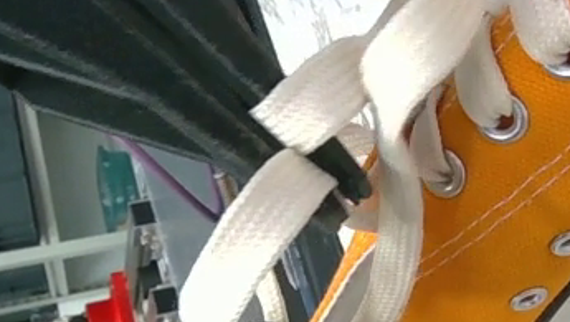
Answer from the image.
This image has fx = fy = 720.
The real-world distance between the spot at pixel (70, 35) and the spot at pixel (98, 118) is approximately 44 mm.
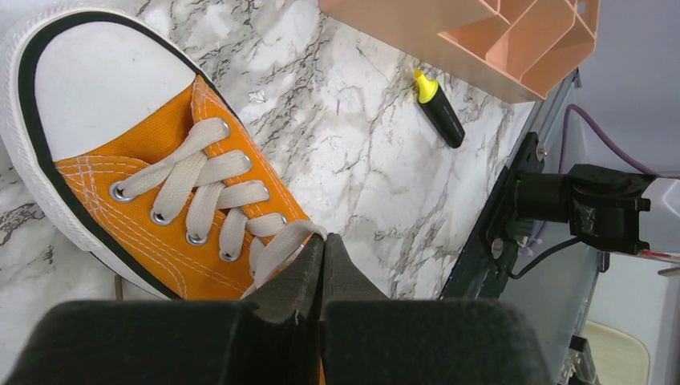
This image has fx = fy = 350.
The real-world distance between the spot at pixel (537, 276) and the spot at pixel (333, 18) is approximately 520 mm.
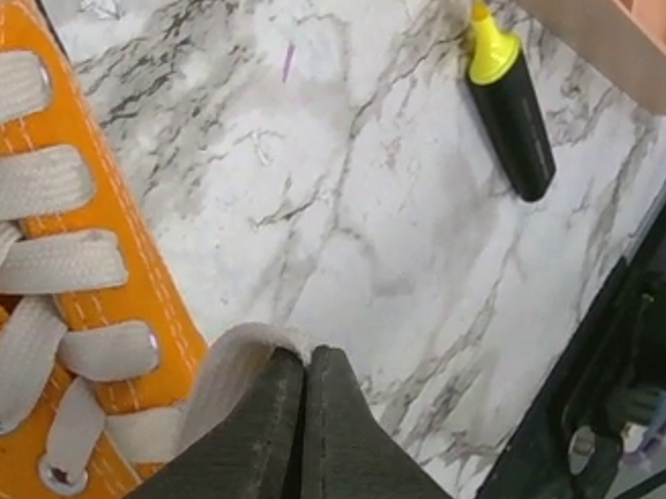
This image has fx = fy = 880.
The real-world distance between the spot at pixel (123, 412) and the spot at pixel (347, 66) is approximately 157 mm.
